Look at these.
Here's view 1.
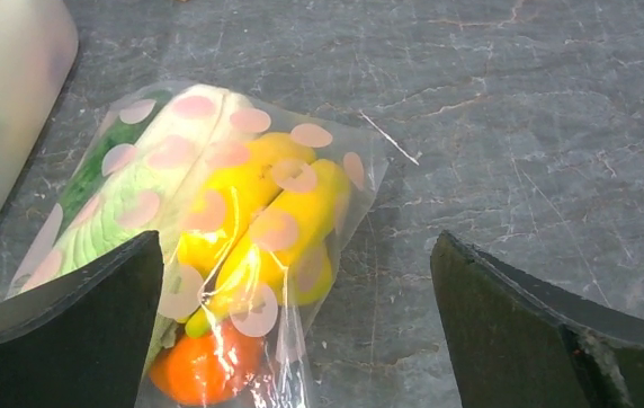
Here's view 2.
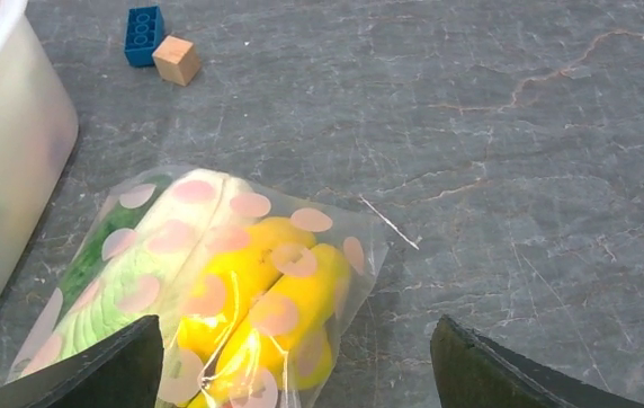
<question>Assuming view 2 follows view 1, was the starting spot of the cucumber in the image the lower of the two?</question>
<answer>No.</answer>
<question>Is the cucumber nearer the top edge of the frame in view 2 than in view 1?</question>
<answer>No.</answer>
